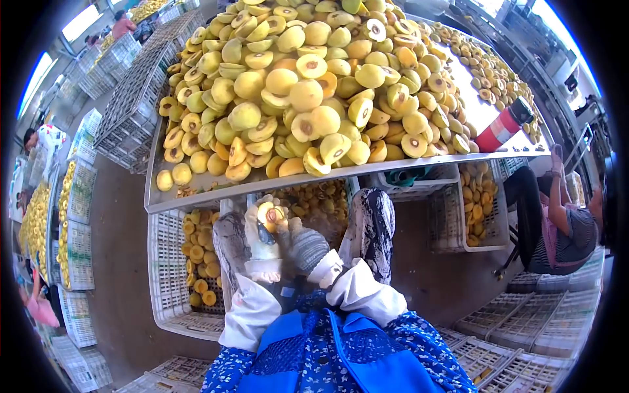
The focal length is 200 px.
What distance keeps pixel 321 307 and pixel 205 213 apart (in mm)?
682

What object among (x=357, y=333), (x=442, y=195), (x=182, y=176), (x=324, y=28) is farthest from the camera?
(x=442, y=195)

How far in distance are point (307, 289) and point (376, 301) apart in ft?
0.746

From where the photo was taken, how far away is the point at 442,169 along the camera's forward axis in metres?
0.717

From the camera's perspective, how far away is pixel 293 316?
0.284 m

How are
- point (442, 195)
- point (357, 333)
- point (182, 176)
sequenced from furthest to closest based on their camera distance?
point (442, 195) → point (182, 176) → point (357, 333)

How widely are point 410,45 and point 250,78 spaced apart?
43.4 cm

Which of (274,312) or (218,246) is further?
(218,246)

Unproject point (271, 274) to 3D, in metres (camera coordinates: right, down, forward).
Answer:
(-0.074, 0.128, 0.340)

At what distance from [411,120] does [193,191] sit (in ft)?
1.892

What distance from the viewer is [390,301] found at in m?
0.312

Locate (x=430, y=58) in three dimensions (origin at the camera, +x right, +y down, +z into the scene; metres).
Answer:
(0.337, -0.413, 0.386)

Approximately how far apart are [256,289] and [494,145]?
2.581 feet

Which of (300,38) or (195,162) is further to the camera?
(195,162)

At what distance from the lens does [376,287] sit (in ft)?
1.118

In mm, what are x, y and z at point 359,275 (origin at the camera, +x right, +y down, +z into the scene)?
(83, 129, 337)

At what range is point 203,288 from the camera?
0.739 metres

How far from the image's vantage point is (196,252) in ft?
2.452

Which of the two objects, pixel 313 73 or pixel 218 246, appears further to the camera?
pixel 218 246

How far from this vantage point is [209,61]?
1.149 ft

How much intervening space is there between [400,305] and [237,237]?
1.298 ft

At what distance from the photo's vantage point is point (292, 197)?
2.330ft

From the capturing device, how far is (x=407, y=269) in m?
0.805
